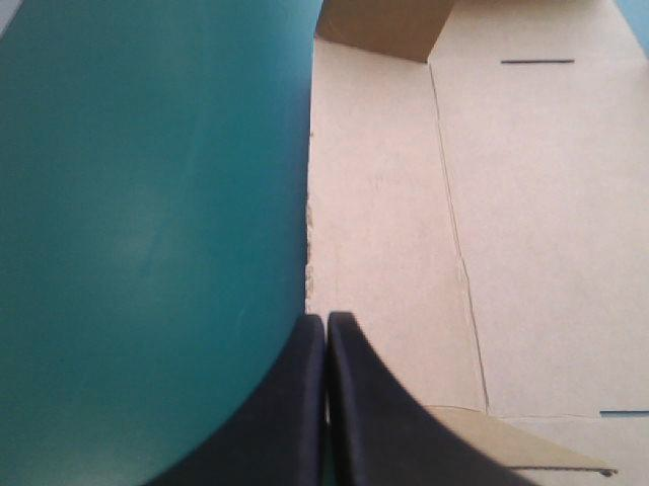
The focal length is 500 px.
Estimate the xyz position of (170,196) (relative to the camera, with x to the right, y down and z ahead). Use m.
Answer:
(-0.106, -0.015, 0.357)

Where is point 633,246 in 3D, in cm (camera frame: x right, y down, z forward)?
(19.6, 1.8, 31.8)

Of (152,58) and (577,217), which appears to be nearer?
(577,217)

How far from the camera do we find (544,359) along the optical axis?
0.925ft

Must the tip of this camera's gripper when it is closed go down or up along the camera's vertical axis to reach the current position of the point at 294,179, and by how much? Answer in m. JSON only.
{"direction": "up", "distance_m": 0.059}

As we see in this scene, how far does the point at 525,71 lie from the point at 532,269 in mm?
186

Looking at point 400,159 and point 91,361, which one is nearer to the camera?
point 91,361

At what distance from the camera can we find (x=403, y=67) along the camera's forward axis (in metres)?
0.422

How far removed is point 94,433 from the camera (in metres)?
0.271

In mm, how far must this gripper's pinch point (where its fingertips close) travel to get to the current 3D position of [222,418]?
179

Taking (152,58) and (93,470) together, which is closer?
(93,470)

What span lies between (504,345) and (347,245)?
0.110m

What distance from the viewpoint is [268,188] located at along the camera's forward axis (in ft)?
1.172

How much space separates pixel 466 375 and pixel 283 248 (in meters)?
0.134

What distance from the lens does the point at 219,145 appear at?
38.3 centimetres

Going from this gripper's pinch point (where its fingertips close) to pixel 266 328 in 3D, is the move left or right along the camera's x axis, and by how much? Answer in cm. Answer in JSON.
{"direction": "left", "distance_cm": 3.4}

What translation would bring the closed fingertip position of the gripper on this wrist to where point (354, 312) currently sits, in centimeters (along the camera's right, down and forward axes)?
(1.9, 2.5, 17.9)

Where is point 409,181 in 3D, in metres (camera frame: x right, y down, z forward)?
(0.063, -0.026, 0.355)

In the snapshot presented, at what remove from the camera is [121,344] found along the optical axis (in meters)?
0.297

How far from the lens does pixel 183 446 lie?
26.6 cm

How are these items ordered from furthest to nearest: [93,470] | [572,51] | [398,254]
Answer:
1. [572,51]
2. [398,254]
3. [93,470]

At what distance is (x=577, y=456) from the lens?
0.251 m

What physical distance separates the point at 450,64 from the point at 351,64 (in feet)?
0.273

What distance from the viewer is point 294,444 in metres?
0.067

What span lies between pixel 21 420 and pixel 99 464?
0.053 metres

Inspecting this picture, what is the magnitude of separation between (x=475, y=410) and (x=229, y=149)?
0.243 m

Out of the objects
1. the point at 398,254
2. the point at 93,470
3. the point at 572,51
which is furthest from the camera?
the point at 572,51
